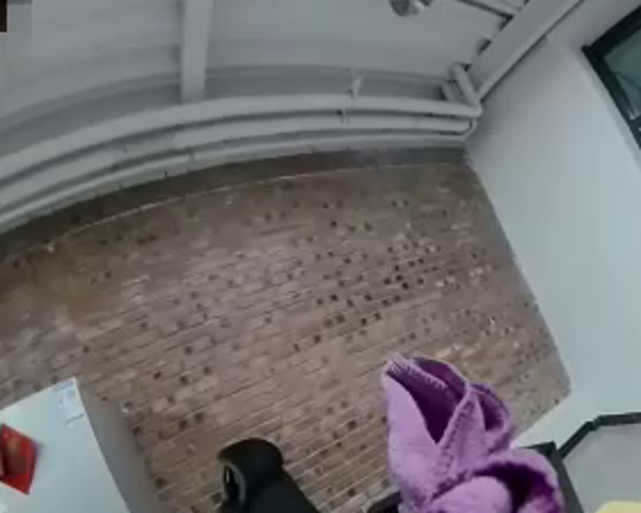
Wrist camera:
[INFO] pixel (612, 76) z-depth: 1.7 meters.
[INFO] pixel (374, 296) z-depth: 1.9 meters.
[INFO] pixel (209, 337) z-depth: 1.6 meters.
